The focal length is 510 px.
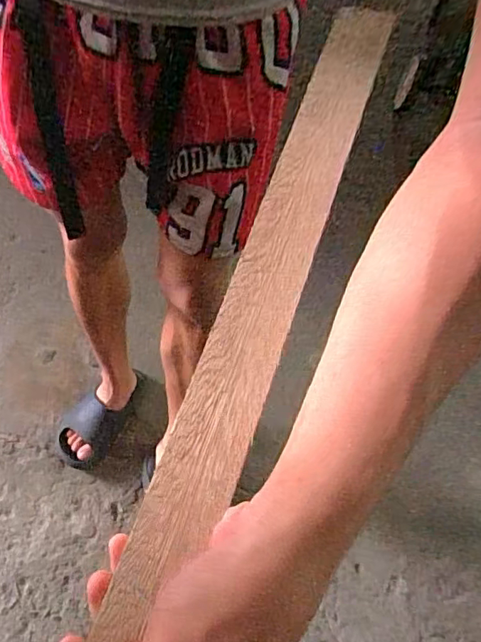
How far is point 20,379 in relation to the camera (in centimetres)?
110.0

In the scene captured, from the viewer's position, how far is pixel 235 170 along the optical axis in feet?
1.898

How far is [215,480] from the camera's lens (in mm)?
228

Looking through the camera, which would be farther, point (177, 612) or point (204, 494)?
point (204, 494)

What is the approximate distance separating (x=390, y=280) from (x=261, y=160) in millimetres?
373

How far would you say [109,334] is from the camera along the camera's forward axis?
916 millimetres

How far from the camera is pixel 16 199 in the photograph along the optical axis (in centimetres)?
143.2

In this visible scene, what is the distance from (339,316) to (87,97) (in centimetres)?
38.5

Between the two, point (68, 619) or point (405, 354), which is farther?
point (68, 619)

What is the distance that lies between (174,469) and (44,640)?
833 mm

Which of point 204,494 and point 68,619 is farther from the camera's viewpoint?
point 68,619

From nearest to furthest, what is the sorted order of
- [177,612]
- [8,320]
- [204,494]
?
[177,612]
[204,494]
[8,320]

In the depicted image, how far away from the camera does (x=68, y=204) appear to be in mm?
613

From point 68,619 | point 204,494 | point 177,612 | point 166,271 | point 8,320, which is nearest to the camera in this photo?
point 177,612

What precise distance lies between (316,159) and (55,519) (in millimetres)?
840

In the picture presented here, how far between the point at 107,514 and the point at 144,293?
48.9 centimetres

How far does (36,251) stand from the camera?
51.93 inches

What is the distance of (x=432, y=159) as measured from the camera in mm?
308

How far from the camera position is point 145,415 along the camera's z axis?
3.638 ft

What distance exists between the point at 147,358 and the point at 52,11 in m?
0.752

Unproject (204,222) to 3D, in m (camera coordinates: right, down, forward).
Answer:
(-0.050, -0.095, 0.613)

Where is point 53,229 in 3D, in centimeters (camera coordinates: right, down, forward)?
(-49.9, -21.7, 136.0)

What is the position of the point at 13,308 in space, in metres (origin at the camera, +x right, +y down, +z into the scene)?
(-0.562, -0.025, 1.219)
